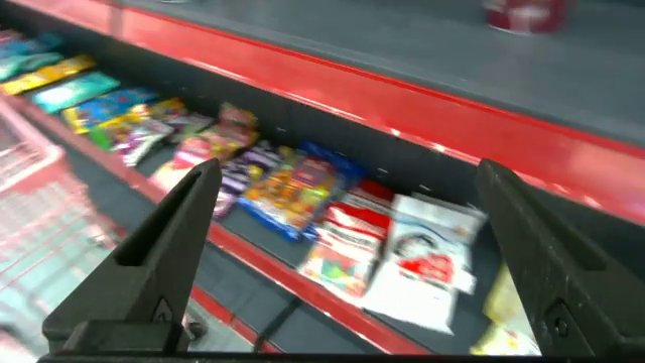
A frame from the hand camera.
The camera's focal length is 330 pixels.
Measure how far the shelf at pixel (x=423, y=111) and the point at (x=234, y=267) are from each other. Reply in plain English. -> Looks like 95.1 cm.
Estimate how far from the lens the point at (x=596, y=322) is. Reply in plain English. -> Roughly 6.7 cm.
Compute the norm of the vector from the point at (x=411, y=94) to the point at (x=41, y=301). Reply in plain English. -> My estimate is 140.7 cm.
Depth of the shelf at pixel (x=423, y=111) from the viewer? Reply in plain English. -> The shelf at pixel (x=423, y=111) sits about 22.9 cm away.
